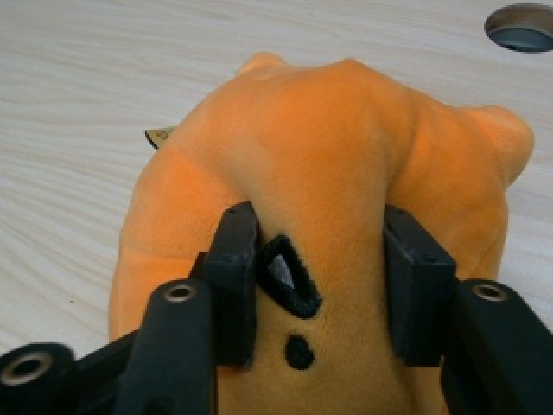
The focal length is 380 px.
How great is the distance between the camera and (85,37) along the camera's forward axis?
320 mm

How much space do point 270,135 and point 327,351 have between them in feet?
0.16

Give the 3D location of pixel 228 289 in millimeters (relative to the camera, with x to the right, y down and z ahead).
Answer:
(-9, 16, 72)

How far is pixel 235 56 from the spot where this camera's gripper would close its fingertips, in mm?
199

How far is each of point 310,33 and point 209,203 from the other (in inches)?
8.28

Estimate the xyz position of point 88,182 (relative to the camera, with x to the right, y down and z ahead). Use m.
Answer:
(-0.116, -0.015, 0.233)

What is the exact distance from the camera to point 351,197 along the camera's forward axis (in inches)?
3.22

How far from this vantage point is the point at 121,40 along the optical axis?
30.7cm

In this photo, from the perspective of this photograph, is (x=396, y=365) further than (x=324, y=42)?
No

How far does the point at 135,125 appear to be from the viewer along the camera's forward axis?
9.91 inches

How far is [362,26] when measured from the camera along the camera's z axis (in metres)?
0.26

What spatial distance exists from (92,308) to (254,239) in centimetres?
14.5

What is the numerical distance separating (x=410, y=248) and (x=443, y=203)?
0.04m

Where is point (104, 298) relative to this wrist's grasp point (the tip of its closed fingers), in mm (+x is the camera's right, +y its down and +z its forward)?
(-97, 40, 78)

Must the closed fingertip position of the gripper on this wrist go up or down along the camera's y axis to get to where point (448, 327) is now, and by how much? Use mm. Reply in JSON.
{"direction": "down", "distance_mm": 17}

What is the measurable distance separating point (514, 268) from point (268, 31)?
0.22 m

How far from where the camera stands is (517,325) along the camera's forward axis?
59 millimetres

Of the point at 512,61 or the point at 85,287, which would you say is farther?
the point at 512,61

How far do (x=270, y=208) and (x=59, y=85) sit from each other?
0.28 meters

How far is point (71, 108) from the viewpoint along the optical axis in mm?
274

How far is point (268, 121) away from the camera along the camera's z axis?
0.09 m

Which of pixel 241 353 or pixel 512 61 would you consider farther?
pixel 512 61

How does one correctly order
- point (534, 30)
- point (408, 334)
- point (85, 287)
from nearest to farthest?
point (408, 334) → point (85, 287) → point (534, 30)

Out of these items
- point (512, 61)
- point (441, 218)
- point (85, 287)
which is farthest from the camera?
point (512, 61)

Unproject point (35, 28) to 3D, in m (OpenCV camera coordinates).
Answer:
(-0.220, -0.163, 0.343)

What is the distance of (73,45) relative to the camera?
31.7cm

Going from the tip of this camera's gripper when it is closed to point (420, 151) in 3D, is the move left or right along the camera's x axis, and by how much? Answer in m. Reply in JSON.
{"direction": "right", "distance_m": 0.028}
